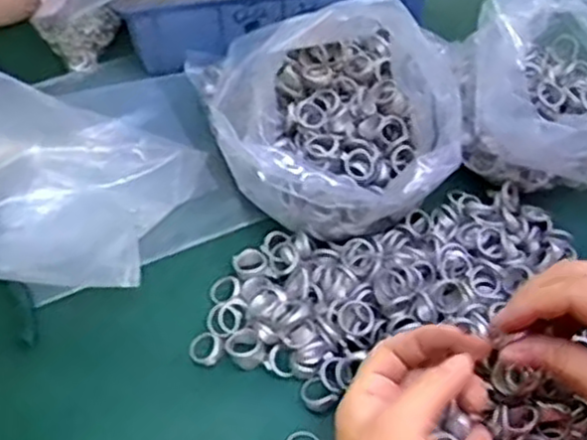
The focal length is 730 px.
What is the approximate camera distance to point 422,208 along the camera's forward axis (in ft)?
1.61

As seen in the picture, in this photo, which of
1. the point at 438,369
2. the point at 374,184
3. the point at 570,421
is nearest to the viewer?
the point at 438,369

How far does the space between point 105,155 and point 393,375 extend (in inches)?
10.34

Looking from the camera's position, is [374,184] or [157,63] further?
[157,63]

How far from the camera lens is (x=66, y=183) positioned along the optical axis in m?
0.51

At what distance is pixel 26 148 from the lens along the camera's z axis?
50.7 centimetres

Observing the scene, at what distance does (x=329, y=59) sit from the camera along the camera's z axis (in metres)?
0.50

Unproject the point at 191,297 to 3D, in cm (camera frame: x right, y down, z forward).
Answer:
(-6.4, 4.9, 46.8)

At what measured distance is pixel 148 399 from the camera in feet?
1.40

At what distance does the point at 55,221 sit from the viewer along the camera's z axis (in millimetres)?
486

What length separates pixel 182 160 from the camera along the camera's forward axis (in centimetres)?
52.9

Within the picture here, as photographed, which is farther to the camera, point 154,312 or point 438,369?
point 154,312

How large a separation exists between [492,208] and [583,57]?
0.14 metres

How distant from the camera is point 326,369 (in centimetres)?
42.3

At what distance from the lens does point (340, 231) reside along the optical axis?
46.7 centimetres

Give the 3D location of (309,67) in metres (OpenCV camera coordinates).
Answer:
(0.012, -0.103, 0.496)

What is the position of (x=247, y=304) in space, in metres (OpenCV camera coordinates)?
(-0.027, 0.052, 0.449)

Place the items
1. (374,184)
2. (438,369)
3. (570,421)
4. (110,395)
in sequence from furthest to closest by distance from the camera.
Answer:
1. (374,184)
2. (110,395)
3. (570,421)
4. (438,369)

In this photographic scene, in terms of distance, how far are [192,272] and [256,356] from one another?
0.255ft

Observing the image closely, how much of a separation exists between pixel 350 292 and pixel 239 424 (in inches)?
3.93

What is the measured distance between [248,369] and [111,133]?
7.66 inches

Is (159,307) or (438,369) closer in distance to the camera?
(438,369)

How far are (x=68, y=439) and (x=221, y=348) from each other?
0.317ft
